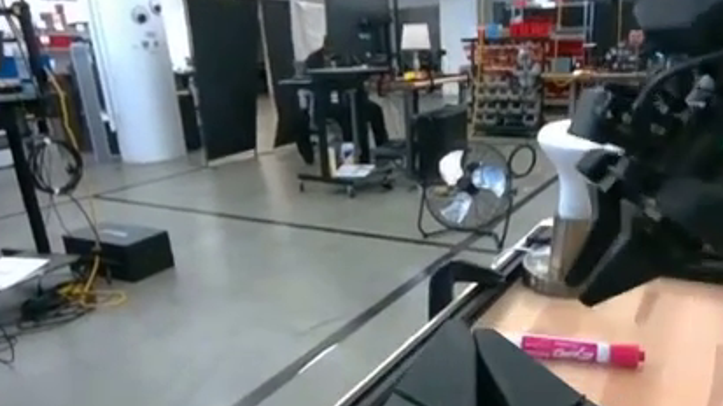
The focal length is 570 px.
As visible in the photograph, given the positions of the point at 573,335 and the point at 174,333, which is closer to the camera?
the point at 573,335

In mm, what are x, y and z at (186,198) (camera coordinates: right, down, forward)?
(-1347, -24, 4625)

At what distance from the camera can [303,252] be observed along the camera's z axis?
10.667ft

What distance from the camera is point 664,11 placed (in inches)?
12.32

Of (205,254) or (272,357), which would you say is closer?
(272,357)

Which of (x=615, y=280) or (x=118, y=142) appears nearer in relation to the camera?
(x=615, y=280)

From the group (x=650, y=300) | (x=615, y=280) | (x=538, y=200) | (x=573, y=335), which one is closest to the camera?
(x=615, y=280)

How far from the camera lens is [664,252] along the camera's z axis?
34.2cm

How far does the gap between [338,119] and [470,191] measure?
164.5cm

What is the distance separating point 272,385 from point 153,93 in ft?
13.425

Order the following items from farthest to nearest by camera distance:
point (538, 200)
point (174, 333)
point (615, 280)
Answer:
point (538, 200) > point (174, 333) > point (615, 280)

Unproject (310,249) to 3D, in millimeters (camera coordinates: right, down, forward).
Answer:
(-282, 271, 3309)

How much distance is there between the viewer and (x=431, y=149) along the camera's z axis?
160.04 inches

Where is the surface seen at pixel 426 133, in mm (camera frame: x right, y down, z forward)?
(468, -483, 4036)

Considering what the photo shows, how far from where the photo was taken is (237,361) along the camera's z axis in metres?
2.157

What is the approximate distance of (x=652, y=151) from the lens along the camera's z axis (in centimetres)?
33.9

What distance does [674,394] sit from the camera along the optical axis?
40.0 centimetres

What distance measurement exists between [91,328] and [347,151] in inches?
99.27

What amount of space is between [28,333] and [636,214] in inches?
107.85

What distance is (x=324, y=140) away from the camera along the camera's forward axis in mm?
4486

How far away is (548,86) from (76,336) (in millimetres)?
4546

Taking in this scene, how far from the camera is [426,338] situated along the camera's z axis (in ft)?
1.623

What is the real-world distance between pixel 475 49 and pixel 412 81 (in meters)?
1.047
